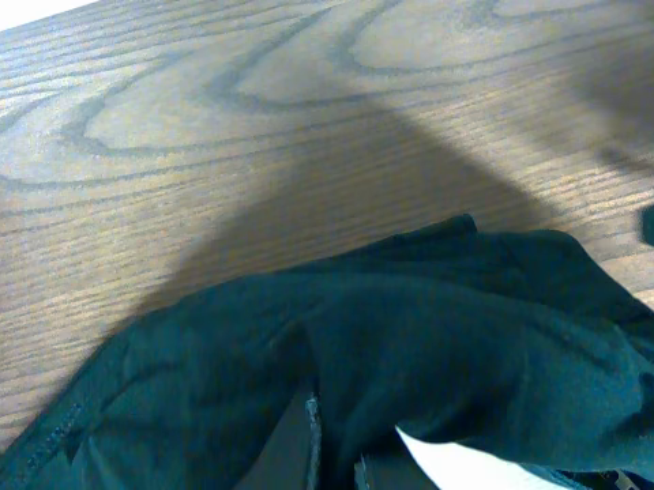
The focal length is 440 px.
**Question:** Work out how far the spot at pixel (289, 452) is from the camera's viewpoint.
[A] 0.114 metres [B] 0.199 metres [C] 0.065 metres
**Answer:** [C] 0.065 metres

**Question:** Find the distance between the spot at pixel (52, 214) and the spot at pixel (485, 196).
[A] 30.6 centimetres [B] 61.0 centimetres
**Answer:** [A] 30.6 centimetres

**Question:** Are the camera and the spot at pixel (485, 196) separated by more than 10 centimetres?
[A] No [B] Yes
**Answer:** [B] Yes

